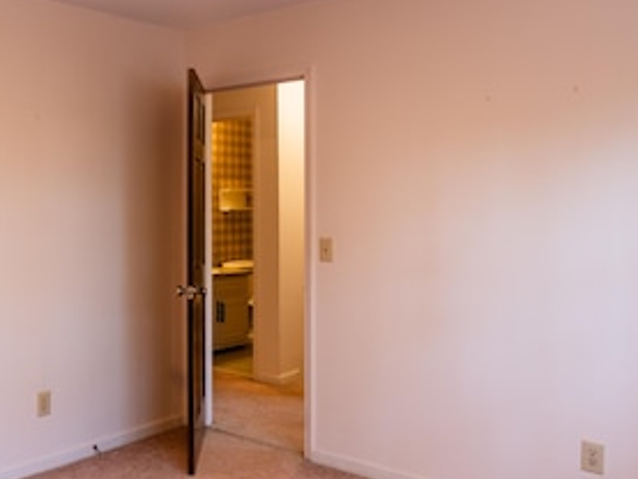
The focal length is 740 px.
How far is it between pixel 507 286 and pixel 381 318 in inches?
24.8

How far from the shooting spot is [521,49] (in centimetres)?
322

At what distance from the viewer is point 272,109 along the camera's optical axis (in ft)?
17.9

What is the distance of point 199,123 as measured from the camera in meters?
3.91

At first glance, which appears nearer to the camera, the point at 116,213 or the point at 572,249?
the point at 572,249

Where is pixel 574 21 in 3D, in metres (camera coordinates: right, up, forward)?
(0.99, 0.86, 3.09)

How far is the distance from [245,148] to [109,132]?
3.36 metres

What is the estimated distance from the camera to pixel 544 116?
10.4 ft

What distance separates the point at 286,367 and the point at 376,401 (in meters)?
2.00

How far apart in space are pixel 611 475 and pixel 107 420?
2.42 metres

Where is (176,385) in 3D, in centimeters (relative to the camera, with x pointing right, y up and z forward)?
(-88, -89, 446)

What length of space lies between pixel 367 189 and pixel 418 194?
263 millimetres

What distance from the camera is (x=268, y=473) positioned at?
370 centimetres

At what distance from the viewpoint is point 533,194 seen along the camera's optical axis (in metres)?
3.21

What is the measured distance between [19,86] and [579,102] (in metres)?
2.47

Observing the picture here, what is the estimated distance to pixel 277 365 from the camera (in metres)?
5.54

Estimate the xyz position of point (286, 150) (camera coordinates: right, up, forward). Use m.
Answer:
(-0.26, 0.66, 5.50)

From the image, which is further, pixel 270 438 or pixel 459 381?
pixel 270 438

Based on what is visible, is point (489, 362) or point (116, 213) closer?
point (489, 362)

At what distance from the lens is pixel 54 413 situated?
3.62 meters

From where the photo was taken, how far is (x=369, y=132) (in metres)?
3.63
